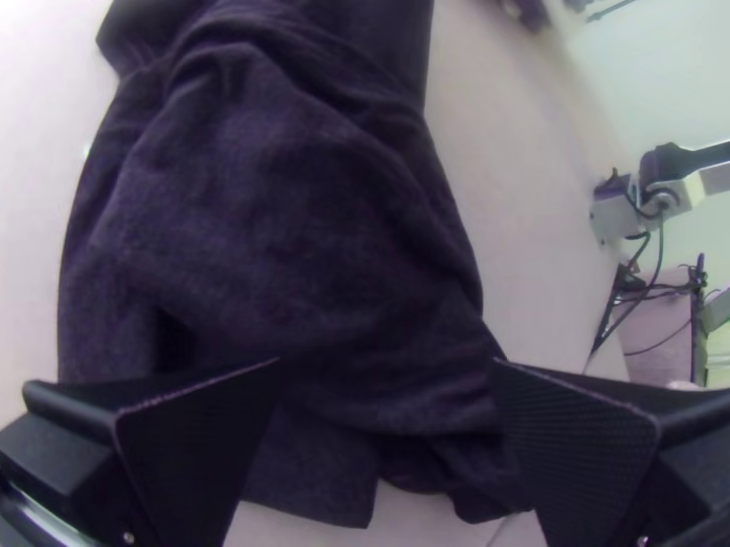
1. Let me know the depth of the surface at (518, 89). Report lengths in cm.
About 32.3 cm.
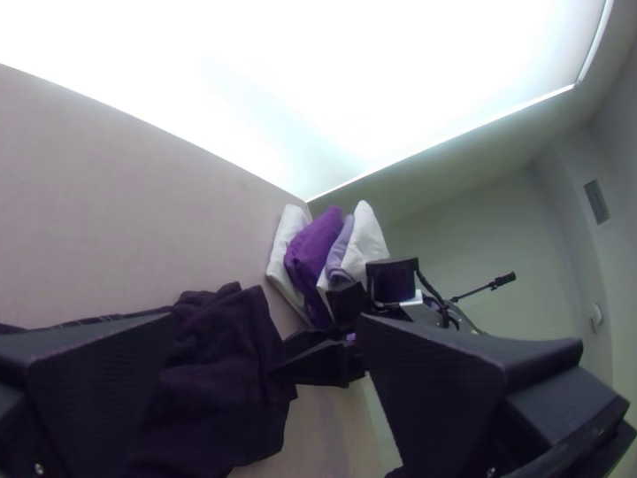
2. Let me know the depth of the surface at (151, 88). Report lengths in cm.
About 41.0 cm.
